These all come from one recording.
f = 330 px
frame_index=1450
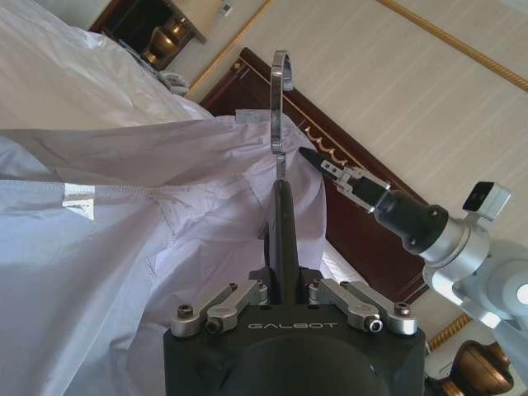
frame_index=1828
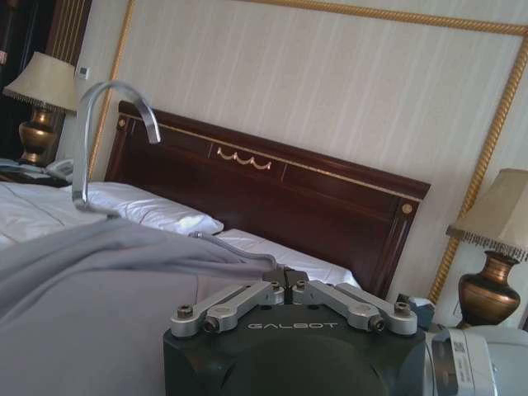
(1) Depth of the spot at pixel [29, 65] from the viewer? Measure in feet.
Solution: 6.9 ft
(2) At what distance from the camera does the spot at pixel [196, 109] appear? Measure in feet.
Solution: 6.8 ft
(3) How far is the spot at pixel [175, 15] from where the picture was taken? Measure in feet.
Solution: 7.0 ft
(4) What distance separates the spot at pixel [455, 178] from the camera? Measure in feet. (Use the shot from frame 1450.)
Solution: 5.7 ft
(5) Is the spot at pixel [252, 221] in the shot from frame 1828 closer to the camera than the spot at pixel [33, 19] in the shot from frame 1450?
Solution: no
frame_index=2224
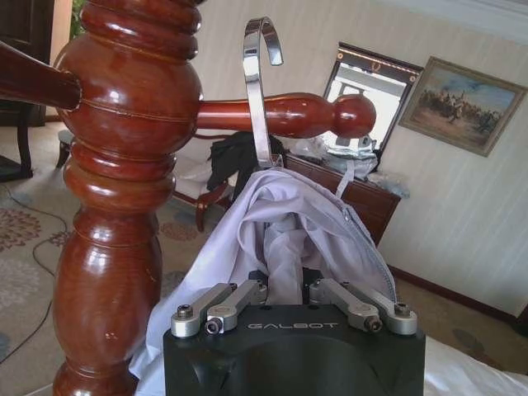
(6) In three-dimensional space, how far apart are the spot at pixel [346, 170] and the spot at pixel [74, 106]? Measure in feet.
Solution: 8.8 ft
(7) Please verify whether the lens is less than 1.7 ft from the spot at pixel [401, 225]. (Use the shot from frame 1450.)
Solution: yes
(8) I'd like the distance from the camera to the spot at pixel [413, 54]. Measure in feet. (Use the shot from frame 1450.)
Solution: 6.4 ft
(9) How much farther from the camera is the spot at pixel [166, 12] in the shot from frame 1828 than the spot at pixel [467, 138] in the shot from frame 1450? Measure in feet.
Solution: 1.3 ft
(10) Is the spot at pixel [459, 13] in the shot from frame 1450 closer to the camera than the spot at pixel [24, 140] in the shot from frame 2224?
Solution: yes
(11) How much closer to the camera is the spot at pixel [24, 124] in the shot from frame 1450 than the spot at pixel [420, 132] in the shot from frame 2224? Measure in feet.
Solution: 8.0 ft
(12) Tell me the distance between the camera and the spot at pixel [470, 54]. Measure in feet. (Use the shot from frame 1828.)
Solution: 5.1 ft
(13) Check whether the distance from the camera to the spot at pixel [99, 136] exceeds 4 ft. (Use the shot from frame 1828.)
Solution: yes
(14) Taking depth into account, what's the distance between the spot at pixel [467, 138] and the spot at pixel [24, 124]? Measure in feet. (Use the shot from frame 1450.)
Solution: 6.4 ft
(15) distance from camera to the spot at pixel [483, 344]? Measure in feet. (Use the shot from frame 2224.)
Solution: 9.0 ft
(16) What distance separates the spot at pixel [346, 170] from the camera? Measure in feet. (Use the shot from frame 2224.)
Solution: 9.0 ft
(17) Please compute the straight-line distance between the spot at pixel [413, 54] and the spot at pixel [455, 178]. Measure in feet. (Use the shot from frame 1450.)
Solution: 2.6 ft
